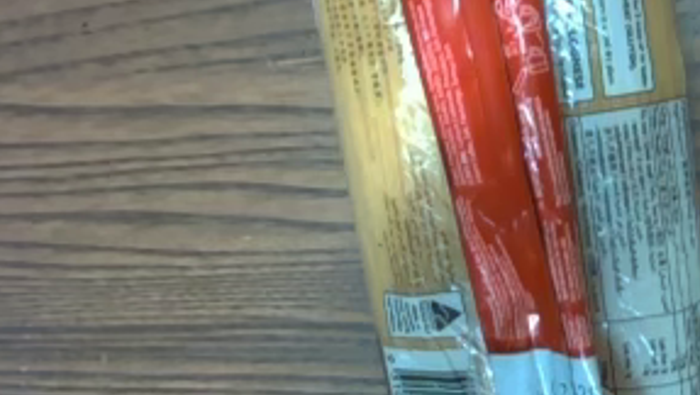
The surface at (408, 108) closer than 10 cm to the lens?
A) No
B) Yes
A
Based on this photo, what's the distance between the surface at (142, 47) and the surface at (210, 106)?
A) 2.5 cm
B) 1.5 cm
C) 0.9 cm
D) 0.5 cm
A
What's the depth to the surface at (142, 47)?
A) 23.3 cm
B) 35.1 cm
A
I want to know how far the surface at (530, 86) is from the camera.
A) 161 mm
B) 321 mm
A
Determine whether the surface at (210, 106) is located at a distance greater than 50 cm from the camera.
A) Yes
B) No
B
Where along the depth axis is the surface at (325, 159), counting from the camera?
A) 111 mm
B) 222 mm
B
